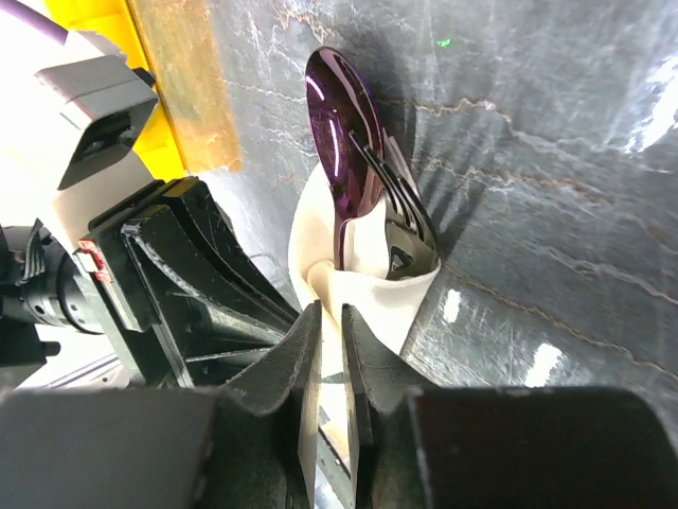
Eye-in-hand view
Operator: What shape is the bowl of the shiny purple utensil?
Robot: It is a long, rounded oval.
Operator: What's the distance to point (536, 335) from the camera position?
Robot: around 102 mm
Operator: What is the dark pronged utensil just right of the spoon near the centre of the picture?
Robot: A fork
Operator: How far into the scene is the purple spoon located at (341, 148), counting from the camera?
Robot: around 121 mm
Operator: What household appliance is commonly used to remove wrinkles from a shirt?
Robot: A clothes iron
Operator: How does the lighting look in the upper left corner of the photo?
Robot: Very bright and overexposed
Operator: Range to the dark fork located at (408, 228)?
Robot: around 125 mm
